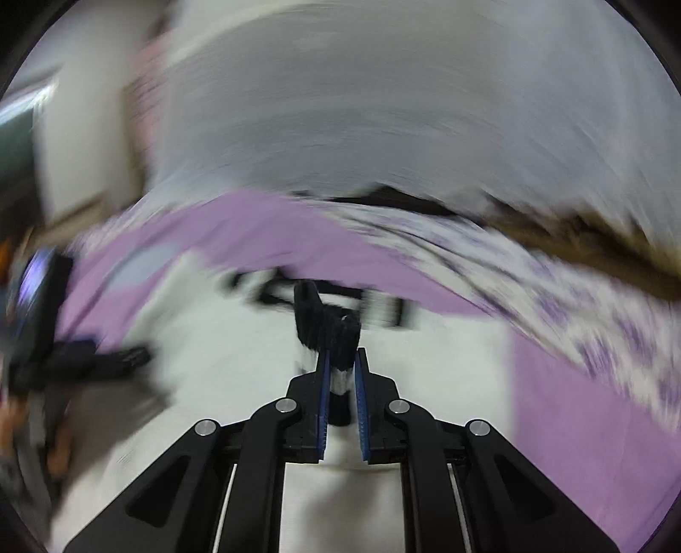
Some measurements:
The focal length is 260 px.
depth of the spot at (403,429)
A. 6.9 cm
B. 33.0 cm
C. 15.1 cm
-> A.
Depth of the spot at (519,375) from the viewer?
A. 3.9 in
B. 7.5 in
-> B.
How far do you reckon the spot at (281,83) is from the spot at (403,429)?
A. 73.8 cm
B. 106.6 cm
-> A.
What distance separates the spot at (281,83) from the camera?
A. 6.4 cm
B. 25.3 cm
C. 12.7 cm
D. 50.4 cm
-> D.
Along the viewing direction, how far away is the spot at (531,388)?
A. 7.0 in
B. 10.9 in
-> A.
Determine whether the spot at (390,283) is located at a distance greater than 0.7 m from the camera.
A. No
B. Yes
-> A.
